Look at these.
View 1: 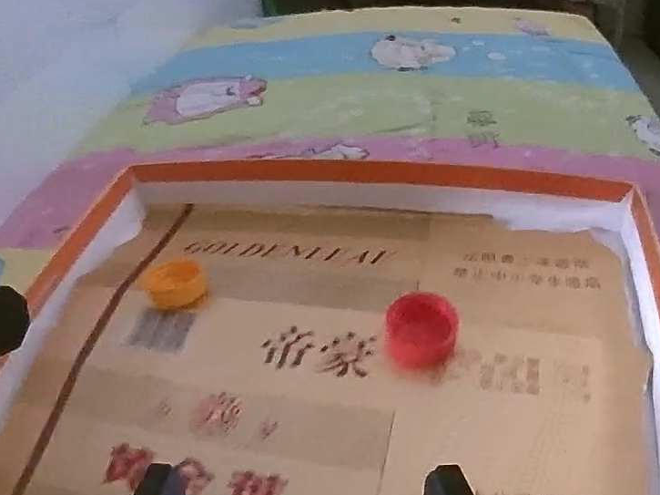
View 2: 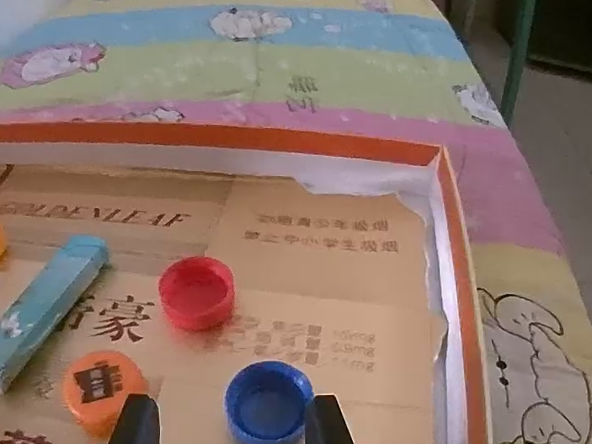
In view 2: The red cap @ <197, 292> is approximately 3.1 cm in width.
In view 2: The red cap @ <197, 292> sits 21.0 cm from the camera.
